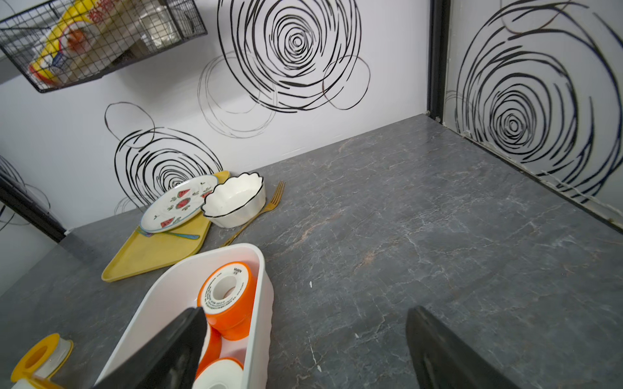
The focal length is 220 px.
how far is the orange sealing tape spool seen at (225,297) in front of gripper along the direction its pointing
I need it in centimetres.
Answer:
12.1
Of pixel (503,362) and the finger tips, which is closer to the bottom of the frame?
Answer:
Pixel (503,362).
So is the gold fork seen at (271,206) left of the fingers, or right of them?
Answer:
left
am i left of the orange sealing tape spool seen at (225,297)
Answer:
No.
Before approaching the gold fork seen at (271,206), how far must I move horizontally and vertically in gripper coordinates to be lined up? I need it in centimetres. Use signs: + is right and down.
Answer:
[-7.4, 13.7]
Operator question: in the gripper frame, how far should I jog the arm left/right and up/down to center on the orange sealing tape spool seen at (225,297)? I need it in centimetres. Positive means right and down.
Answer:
[-9.8, 13.6]
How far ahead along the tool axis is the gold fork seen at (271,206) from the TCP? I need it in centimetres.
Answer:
33.4
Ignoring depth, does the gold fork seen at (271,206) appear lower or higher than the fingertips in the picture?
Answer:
Higher.
